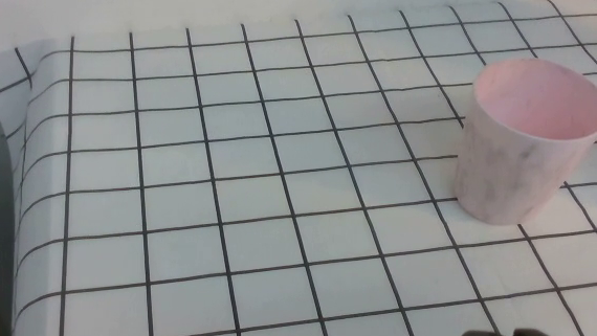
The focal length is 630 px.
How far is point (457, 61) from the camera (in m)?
0.57
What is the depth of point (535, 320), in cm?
38.3
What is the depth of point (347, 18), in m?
0.61
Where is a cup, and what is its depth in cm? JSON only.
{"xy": [507, 162], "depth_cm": 37.9}
